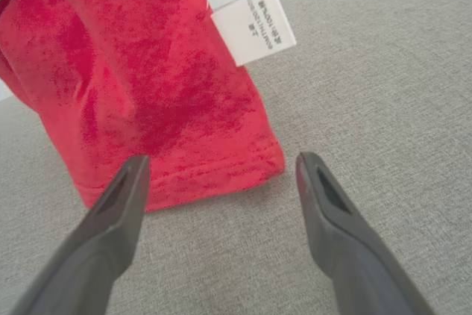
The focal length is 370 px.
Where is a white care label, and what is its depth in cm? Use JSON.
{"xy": [253, 23], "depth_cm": 15.2}
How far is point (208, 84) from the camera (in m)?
0.17
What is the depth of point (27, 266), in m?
0.20
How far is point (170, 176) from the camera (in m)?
0.20
